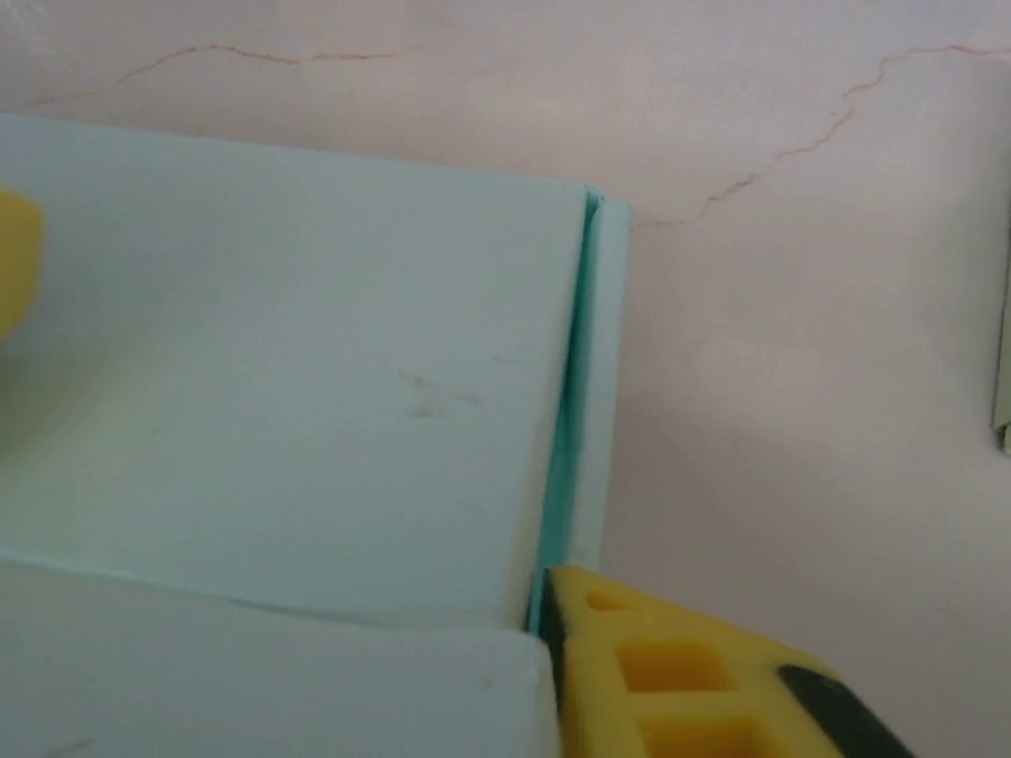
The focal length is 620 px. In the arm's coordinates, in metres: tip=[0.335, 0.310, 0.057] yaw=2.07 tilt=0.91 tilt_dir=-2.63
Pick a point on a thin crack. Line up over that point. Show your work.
Thin crack: at (890, 62)
Spot straight below the gripper: (511, 600)
Error right in the image ≈ 0.123 m
Error up in the image ≈ 0.171 m
Image right, in the arm's axes = (cos(yaw), sin(yaw)) = (cos(2.07), sin(2.07)) = (-0.479, 0.878)
Image up, in the arm's axes = (-sin(yaw), cos(yaw)) = (-0.878, -0.479)
Move = error right × image right + error up × image up = 0.123 × (-0.479, 0.878) + 0.171 × (-0.878, -0.479) = (-0.209, 0.026) m
Target = tip + move = (0.335, 0.310) + (-0.209, 0.026) = (0.126, 0.336) m
Length of the move = √((-0.209)² + 0.026²) = 0.211 m
Lined up already (within 0.02 m)? 0.211 ≥ 0.02, so no
